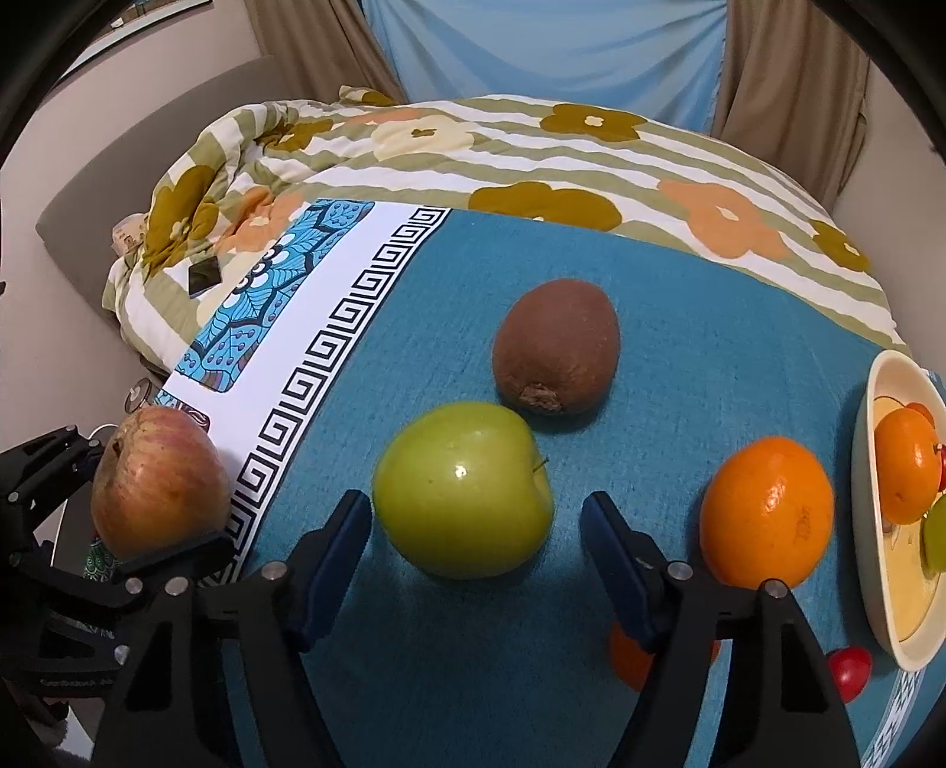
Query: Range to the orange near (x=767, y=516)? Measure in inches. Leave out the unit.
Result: 3.1
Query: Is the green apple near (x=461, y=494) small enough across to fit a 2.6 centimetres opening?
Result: No.
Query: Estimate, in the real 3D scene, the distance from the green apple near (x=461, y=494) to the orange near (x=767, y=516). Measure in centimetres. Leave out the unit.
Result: 9.3
